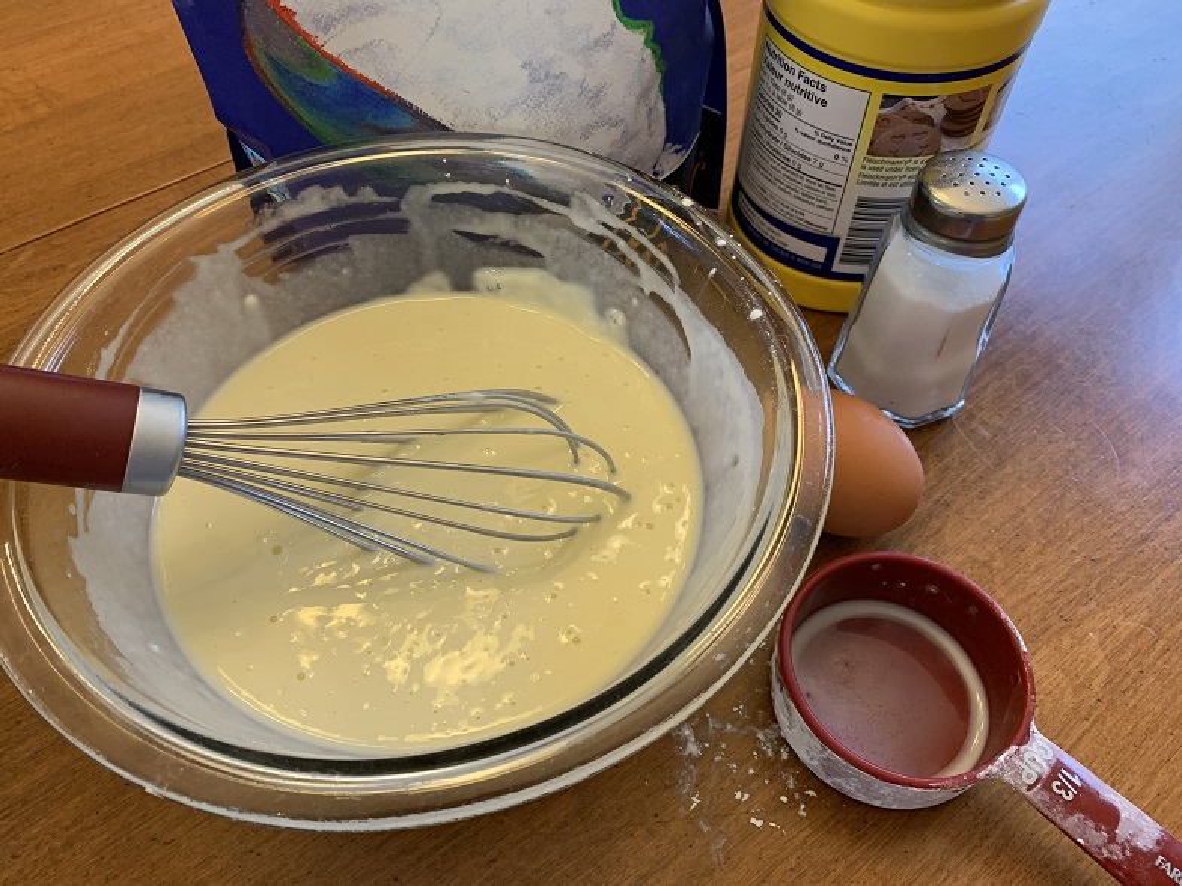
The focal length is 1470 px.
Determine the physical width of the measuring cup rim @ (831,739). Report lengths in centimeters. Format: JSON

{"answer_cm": 7.5}

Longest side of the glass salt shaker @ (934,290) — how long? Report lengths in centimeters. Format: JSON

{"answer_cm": 9.0}

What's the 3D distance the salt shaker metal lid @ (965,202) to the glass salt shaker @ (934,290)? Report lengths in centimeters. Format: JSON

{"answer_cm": 4.2}

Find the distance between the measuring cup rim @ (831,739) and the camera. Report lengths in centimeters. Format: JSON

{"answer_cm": 41.4}

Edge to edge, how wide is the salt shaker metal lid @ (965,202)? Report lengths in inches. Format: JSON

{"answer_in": 1.4}

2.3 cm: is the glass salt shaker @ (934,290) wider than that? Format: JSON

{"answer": true}

